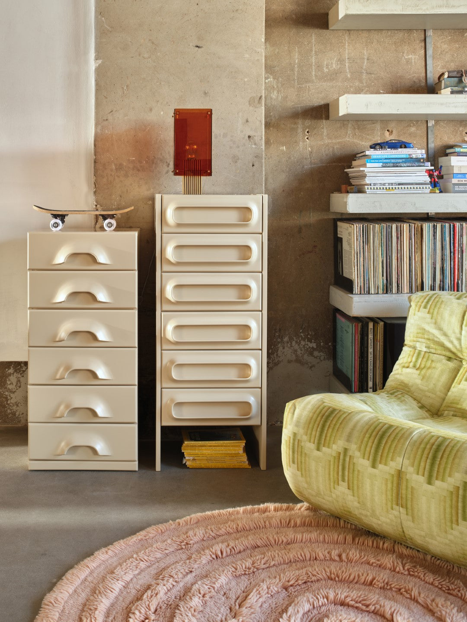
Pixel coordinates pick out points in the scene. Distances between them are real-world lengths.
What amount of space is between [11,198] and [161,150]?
71 cm

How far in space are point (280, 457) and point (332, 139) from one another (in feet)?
4.93

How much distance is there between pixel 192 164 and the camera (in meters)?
2.61

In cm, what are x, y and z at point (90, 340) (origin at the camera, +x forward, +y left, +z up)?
(249, 57, -12)

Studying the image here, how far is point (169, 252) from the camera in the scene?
249 cm

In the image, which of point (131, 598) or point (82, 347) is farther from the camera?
point (82, 347)

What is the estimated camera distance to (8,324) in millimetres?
2912

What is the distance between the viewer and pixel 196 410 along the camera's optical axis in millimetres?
2559

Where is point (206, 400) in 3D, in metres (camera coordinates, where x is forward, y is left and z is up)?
(2.54, 0.11, -0.36)

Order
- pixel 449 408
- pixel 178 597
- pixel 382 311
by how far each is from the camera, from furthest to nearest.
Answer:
pixel 382 311
pixel 449 408
pixel 178 597

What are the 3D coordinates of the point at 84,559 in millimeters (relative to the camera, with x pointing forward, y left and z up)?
(1853, 440, -734)

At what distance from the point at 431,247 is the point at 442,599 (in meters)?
1.54

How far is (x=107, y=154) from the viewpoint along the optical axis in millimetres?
2879

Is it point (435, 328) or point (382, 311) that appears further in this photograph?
point (382, 311)

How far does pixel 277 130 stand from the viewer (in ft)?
9.78

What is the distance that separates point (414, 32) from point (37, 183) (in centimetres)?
188

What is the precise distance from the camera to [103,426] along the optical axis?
2.52m

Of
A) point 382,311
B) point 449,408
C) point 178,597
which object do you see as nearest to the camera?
point 178,597

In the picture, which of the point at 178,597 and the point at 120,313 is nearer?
the point at 178,597

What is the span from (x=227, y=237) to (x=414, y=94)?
3.61 feet

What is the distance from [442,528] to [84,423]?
1.44 metres

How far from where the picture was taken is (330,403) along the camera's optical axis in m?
1.99

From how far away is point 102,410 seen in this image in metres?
2.50
